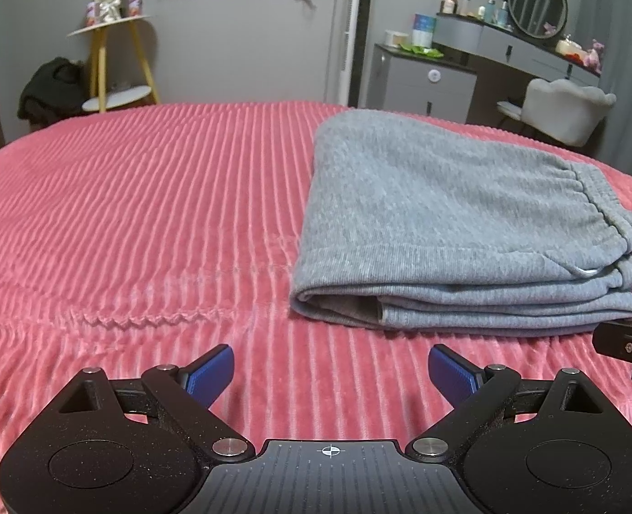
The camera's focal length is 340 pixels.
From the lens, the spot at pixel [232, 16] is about 1.418 metres away.
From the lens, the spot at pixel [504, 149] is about 0.321 metres away.
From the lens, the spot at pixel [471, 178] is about 0.287 metres away.
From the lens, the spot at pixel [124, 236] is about 0.287 metres away.
